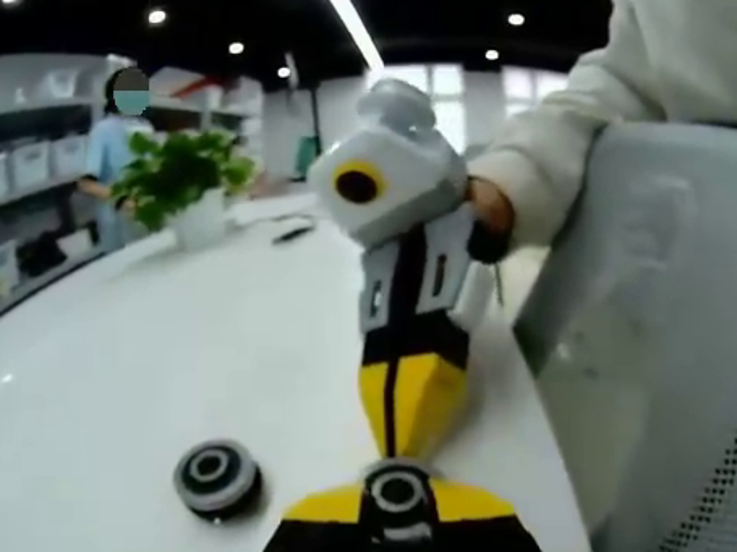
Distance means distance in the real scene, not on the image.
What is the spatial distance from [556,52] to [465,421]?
5486 millimetres

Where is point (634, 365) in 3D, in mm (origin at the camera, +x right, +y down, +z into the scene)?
(147, 44, 144)

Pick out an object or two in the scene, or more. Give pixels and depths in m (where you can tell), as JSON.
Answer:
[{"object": "grey mesh chair", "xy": [724, 399]}, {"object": "potted plant", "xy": [182, 178], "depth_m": 0.662}]

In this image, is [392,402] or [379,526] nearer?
[379,526]

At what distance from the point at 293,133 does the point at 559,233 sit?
506.8cm

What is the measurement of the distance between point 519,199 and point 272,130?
17.204 ft

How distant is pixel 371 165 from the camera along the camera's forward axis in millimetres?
160

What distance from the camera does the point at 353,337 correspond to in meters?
0.27

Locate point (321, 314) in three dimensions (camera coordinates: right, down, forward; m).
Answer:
(-0.043, 0.035, 0.314)

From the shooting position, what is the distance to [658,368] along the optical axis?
125mm

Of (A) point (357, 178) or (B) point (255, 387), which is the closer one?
(A) point (357, 178)

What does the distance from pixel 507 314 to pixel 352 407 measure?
0.563 ft

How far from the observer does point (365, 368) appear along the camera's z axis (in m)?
0.17

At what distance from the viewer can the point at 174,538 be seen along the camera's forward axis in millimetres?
102

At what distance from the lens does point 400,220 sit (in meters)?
0.19

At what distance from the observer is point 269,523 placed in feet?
0.38

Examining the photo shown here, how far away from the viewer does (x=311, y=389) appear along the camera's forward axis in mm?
209

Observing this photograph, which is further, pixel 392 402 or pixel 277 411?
pixel 277 411
